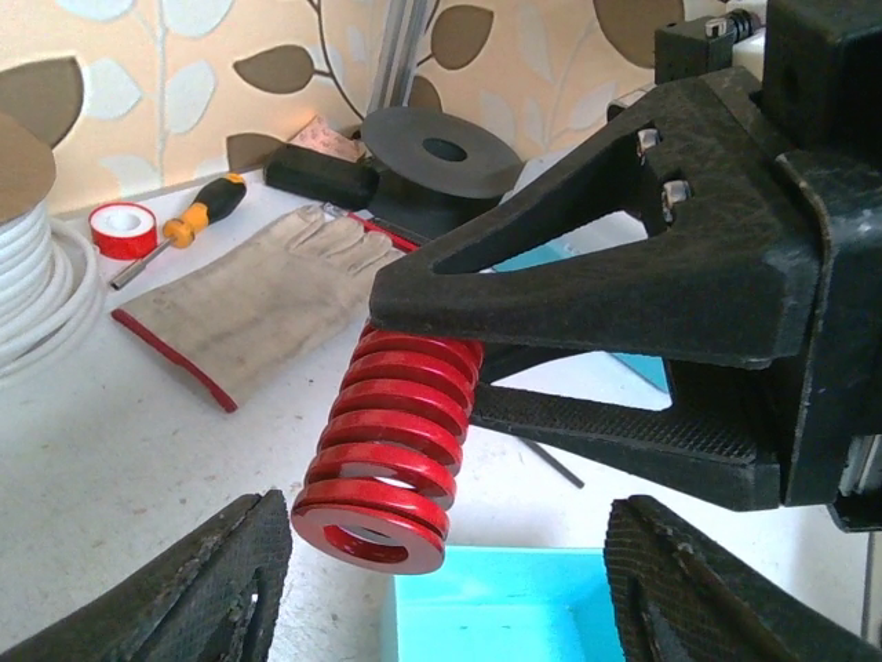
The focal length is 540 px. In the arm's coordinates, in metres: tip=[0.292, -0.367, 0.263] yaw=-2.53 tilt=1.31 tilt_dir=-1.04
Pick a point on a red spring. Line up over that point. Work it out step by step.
Red spring: pixel (375, 499)
Going straight down, the gripper lands at: (453, 526)
Error right in the image ≈ -0.014 m
Error up in the image ≈ 0.000 m
Image right, in the arm's axes = (cos(yaw), sin(yaw)) = (cos(-2.53), sin(-2.53)) = (-0.819, -0.574)
Image up, in the arm's axes = (-sin(yaw), cos(yaw)) = (0.574, -0.819)
Move = error right × image right + error up × image up = -0.014 × (-0.819, -0.574) + 0.000 × (0.574, -0.819) = (0.011, 0.008) m
New position = tip + move = (0.292, -0.367) + (0.011, 0.008) = (0.303, -0.359) m
Length of the move = √(0.011² + 0.008²) = 0.014 m
Already lined up (within 0.02 m)? 0.014 < 0.02, so yes
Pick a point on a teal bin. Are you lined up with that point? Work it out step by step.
Teal bin: pixel (498, 603)
Going straight down, the gripper lands at: (453, 526)
Error right in the image ≈ 0.098 m
Error up in the image ≈ 0.094 m, after correcting for the viewing angle (in raw pixels, the point is below the landing spot)
Image right, in the arm's axes = (cos(yaw), sin(yaw)) = (cos(-2.53), sin(-2.53)) = (-0.819, -0.574)
Image up, in the arm's axes = (-sin(yaw), cos(yaw)) = (0.574, -0.819)
Move = error right × image right + error up × image up = 0.098 × (-0.819, -0.574) + 0.094 × (0.574, -0.819) = (-0.026, -0.133) m
New position = tip + move = (0.292, -0.367) + (-0.026, -0.133) = (0.266, -0.500) m
Length of the move = √((-0.026)² + (-0.133)²) = 0.136 m
Lined up (within 0.02 m)? 0.136 ≥ 0.02, so no
